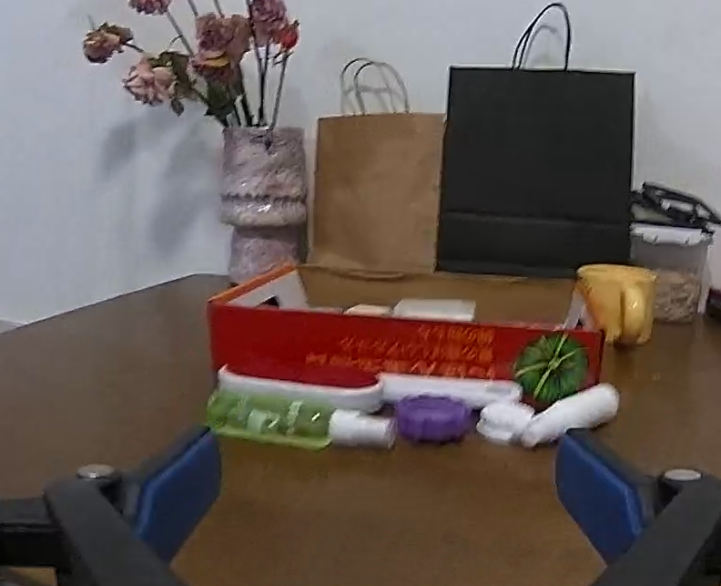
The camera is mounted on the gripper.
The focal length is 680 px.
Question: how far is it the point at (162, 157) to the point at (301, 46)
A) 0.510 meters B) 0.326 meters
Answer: B

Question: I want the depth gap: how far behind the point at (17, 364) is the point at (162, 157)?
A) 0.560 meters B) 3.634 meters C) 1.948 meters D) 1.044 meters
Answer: A

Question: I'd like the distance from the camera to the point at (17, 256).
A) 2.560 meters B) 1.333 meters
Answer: B

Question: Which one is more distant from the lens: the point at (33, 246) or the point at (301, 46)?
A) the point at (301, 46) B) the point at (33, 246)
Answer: B

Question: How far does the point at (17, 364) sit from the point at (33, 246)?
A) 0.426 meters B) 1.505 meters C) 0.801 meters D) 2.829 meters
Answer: C

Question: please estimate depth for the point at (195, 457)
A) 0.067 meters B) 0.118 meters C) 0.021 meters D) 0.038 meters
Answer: B

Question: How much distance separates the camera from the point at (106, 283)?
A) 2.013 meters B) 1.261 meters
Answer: B

